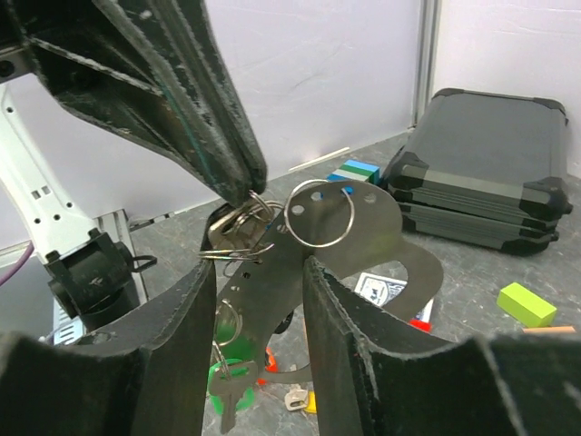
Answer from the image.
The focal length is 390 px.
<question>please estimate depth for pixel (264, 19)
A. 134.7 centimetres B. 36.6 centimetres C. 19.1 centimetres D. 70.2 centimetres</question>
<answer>D</answer>
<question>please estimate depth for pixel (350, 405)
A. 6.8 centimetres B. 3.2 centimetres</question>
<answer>A</answer>
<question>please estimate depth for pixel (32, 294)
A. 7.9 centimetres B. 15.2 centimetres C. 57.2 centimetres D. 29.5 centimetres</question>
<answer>C</answer>
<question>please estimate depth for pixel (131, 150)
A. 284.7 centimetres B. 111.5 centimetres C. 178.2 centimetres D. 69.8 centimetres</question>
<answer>D</answer>
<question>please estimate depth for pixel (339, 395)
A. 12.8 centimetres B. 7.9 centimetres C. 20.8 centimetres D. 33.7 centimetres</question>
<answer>B</answer>
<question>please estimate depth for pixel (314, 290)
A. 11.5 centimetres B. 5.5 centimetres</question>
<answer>A</answer>
